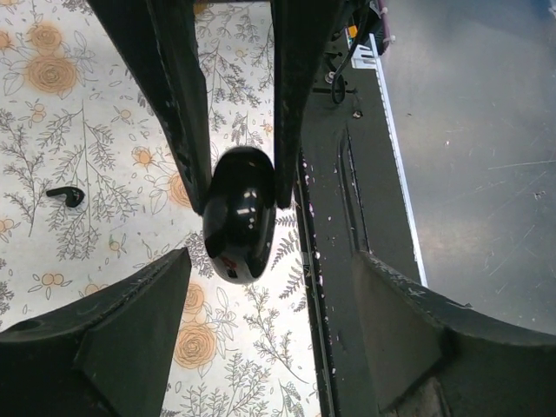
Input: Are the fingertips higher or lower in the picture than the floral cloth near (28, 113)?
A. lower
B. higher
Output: A
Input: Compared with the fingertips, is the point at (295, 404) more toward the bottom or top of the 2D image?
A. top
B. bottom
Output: B
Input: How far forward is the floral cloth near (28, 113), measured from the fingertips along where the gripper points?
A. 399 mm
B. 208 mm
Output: B
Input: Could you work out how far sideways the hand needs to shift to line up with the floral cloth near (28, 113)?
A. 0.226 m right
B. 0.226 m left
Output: B
